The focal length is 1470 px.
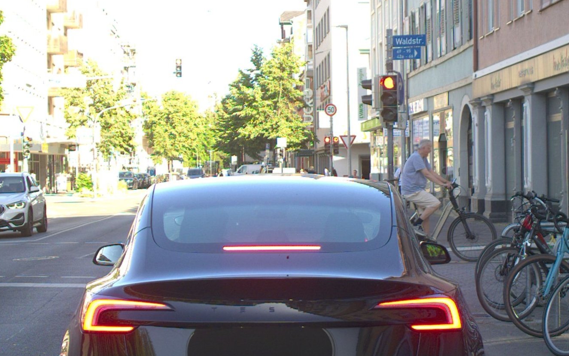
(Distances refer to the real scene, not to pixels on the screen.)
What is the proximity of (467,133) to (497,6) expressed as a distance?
238 inches

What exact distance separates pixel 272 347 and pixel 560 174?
2730 cm

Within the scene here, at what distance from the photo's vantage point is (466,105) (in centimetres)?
4406

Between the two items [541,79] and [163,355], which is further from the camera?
[541,79]

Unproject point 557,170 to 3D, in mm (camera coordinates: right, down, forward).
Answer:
(5986, -176, 32345)

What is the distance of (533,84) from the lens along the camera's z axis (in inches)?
1306

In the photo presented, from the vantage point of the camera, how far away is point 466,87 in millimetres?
43956

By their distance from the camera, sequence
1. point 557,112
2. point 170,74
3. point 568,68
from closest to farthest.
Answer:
point 568,68 → point 557,112 → point 170,74

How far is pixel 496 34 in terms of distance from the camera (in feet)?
128

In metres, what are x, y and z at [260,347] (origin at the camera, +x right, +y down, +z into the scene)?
(-0.09, 0.66, 5.76)

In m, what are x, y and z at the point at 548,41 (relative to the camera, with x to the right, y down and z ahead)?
(5.76, -2.95, 32.17)

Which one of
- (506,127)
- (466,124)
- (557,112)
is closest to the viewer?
(557,112)

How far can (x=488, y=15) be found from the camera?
130ft

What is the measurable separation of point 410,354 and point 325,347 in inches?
13.0

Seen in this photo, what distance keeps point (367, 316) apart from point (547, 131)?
89.4ft

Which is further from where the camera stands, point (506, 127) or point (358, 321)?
point (506, 127)

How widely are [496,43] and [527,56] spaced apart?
4.85 meters

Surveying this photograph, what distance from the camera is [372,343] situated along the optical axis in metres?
5.87

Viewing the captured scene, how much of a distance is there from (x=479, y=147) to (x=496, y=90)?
518cm

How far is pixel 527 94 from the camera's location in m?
34.5

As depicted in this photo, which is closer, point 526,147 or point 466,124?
point 526,147

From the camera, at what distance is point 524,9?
35123mm

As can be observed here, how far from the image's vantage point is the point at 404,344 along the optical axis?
588 centimetres
